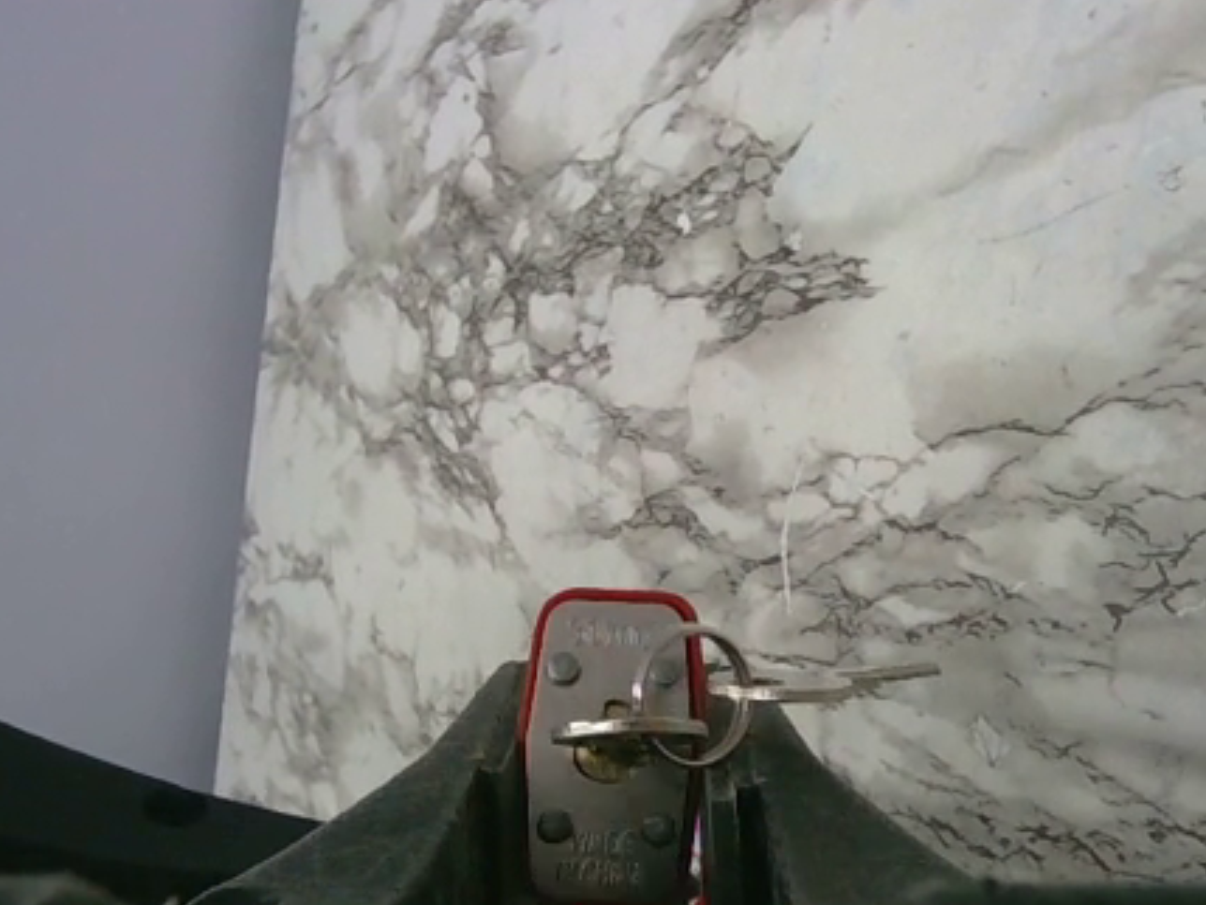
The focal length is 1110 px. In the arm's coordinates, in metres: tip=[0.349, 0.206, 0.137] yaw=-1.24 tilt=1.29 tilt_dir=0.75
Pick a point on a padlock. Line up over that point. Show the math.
Padlock: at (600, 810)
Going straight down, the gripper lands at: (1131, 702)
Offset right in the image ≈ 0.024 m (as if seen from straight overhead; perspective puts the point's pixel left of the landing spot)
Offset up in the image ≈ -0.016 m
Image right, in the arm's axes = (cos(yaw), sin(yaw)) = (cos(-1.24), sin(-1.24)) = (0.325, -0.946)
Image up, in the arm's axes = (-sin(yaw), cos(yaw)) = (0.946, 0.325)
Move = offset right × image right + offset up × image up = 0.024 × (0.325, -0.946) + (-0.016) × (0.946, 0.325) = (-0.007, -0.028) m
New position = tip + move = (0.349, 0.206) + (-0.007, -0.028) = (0.342, 0.178) m
Distance to move = √((-0.007)² + (-0.028)²) = 0.029 m
Lined up before moving (within 0.02 m)? 0.029 ≥ 0.02, so no
